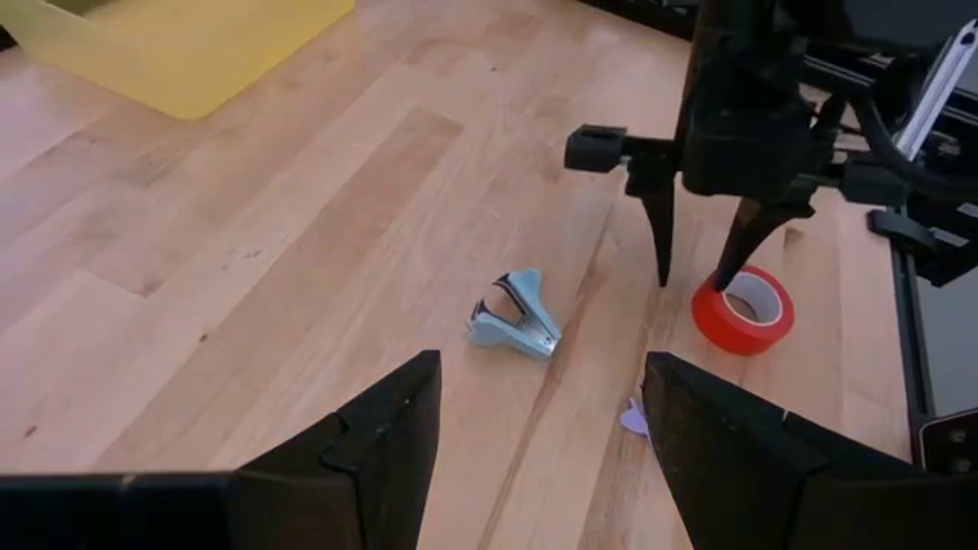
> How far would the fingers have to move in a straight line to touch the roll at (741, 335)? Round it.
approximately 25 cm
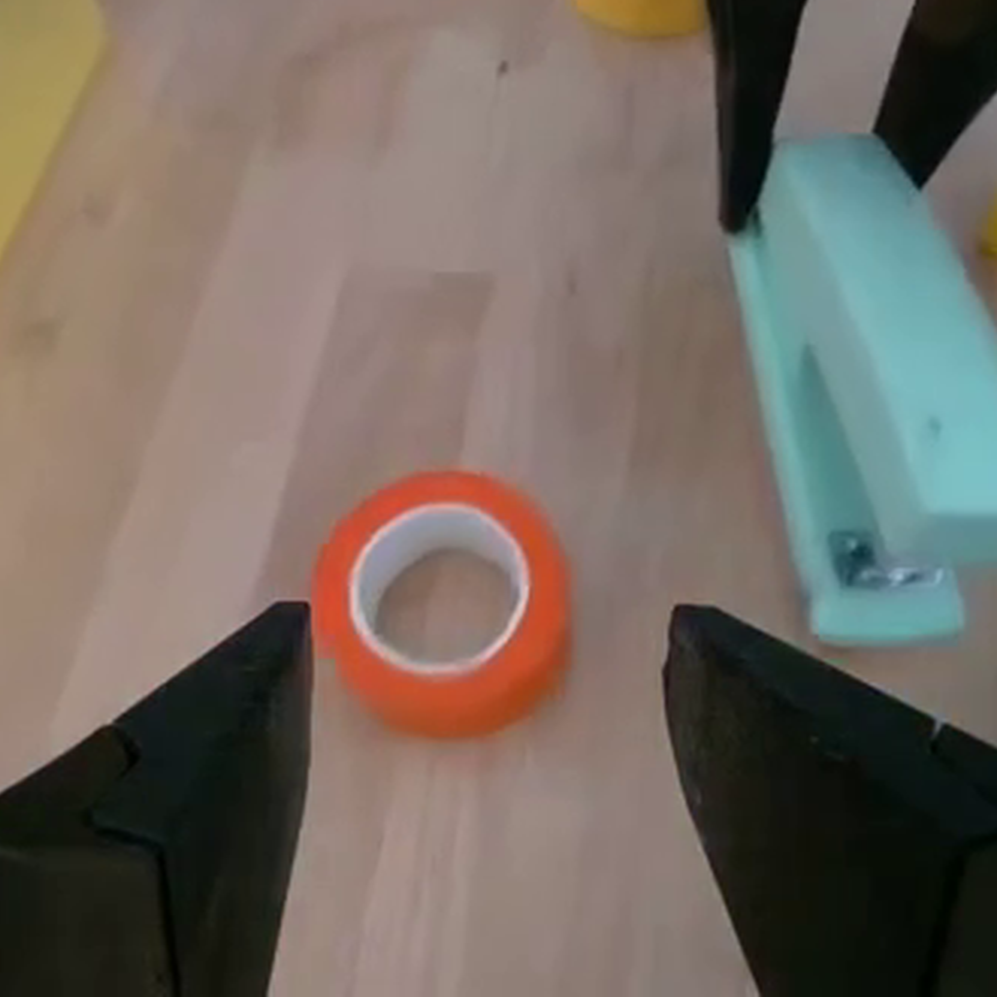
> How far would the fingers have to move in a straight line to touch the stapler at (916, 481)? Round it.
approximately 11 cm
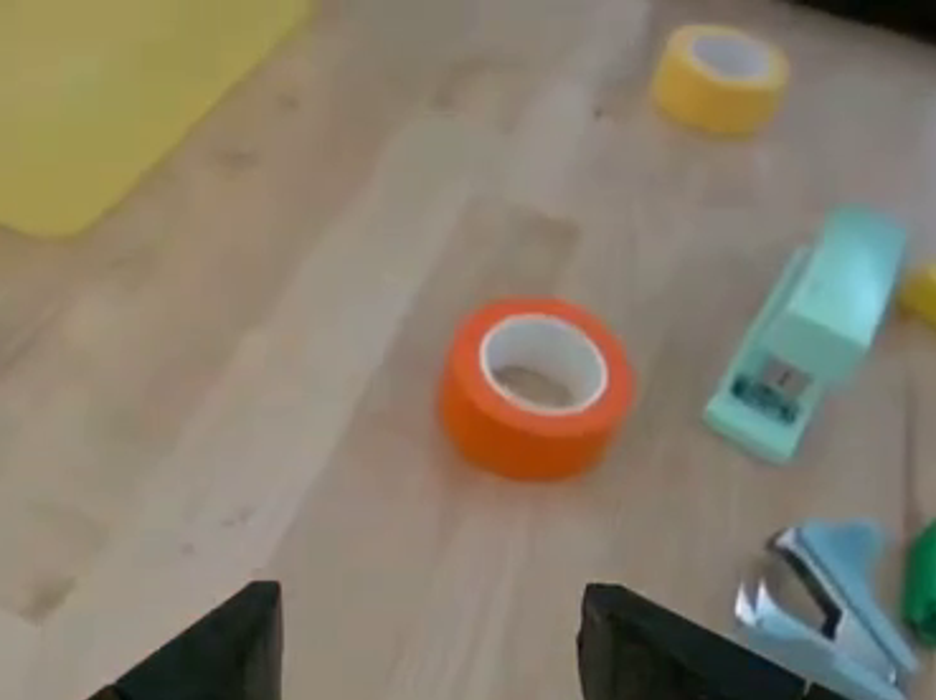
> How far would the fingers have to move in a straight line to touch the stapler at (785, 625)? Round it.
approximately 16 cm
